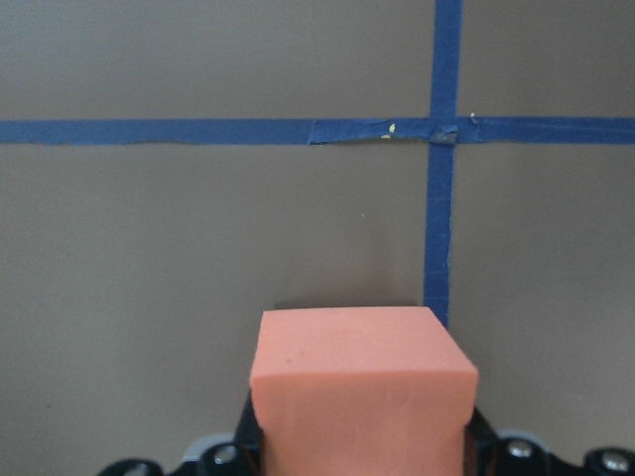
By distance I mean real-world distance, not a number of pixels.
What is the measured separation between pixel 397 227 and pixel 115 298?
11.6cm

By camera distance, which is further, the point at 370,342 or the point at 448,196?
the point at 448,196

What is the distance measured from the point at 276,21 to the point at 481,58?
0.08 meters

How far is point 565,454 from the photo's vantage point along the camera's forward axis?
0.18 metres

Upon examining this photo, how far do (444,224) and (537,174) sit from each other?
4.0 cm

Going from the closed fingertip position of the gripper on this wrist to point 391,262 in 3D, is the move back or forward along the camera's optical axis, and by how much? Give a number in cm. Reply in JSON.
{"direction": "forward", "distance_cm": 1.9}

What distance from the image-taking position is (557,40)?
0.17m

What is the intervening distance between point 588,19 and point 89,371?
23.8cm

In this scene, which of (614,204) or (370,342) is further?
(614,204)

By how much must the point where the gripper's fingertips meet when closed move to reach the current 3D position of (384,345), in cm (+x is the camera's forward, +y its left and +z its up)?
(-2.9, -0.7, 2.7)

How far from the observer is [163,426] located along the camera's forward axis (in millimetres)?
189

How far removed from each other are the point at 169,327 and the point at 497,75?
16.1cm

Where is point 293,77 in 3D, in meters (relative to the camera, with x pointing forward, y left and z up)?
(0.177, 0.010, 0.062)

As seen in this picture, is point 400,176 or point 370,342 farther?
point 400,176

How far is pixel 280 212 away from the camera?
0.18 meters

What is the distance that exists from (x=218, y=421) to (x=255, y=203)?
0.295 feet

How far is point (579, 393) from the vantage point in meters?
0.18

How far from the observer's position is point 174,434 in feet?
0.62

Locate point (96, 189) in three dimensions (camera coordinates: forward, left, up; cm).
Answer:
(18.3, 8.8, 2.0)

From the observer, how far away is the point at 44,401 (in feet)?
0.62

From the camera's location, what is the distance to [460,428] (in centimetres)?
12.0

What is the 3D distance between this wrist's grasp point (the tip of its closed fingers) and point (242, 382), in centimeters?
5.0

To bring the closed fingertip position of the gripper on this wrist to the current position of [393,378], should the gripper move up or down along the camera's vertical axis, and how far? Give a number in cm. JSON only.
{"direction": "up", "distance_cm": 2.3}

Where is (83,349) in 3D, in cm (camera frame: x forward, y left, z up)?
(18.8, 9.6, -4.5)

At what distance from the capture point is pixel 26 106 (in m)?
0.18
